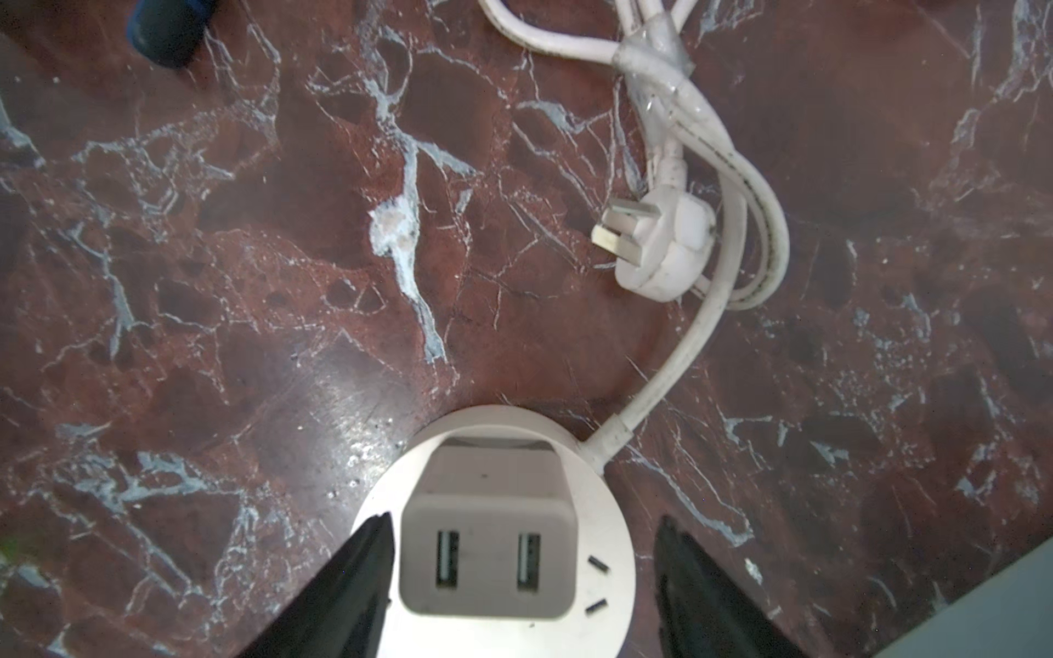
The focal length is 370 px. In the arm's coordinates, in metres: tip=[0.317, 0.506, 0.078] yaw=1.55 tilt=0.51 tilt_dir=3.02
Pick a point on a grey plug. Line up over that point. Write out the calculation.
Grey plug: at (490, 546)
Where the gripper would land: (519, 535)
Gap right in the image ≈ -0.007 m
Gap up in the image ≈ 0.004 m
Image right, in the arm's axes = (cos(yaw), sin(yaw)) = (cos(1.55), sin(1.55)) = (0.021, 1.000)
Image up, in the arm's axes = (-sin(yaw), cos(yaw)) = (-1.000, 0.021)
Move = gap right × image right + gap up × image up = -0.007 × (0.021, 1.000) + 0.004 × (-1.000, 0.021) = (-0.004, -0.007) m
New position = tip + move = (0.317, 0.506) + (-0.004, -0.007) = (0.313, 0.499) m
Distance to move = √((-0.004)² + (-0.007)²) = 0.008 m
Lined up before moving (within 0.02 m)? 0.008 < 0.02, so yes
